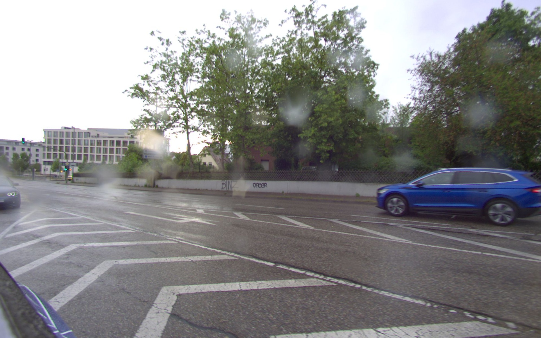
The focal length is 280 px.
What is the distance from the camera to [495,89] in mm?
12169

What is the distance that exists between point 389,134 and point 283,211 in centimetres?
1017

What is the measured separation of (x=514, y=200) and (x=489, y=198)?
0.53 metres

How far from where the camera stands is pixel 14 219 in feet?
30.9

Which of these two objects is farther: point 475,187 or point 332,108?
point 332,108

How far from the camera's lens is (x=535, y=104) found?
10990mm

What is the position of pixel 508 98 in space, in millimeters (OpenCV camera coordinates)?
(9594, -2685, 11136)

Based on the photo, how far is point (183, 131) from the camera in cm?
2976

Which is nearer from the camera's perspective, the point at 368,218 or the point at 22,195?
the point at 368,218

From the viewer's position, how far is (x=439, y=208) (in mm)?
8738

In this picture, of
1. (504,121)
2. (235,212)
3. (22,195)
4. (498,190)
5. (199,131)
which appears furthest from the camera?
(199,131)

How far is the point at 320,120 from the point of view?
52.6 feet

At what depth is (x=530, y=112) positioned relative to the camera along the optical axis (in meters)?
10.8

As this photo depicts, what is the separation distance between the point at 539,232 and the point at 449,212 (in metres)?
1.99

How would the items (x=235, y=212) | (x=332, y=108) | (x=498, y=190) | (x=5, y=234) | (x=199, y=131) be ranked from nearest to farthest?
(x=5, y=234) → (x=498, y=190) → (x=235, y=212) → (x=332, y=108) → (x=199, y=131)

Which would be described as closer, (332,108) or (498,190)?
(498,190)

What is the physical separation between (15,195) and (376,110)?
788 inches

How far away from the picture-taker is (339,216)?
382 inches

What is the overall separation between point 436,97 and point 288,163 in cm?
1105

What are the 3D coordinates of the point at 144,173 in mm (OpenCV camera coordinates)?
(-14060, 673, 32545)

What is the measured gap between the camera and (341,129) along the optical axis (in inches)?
628

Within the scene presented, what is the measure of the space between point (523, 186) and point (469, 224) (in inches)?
63.8

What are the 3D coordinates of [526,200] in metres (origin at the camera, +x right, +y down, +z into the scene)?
(6.89, 0.83, 7.43)
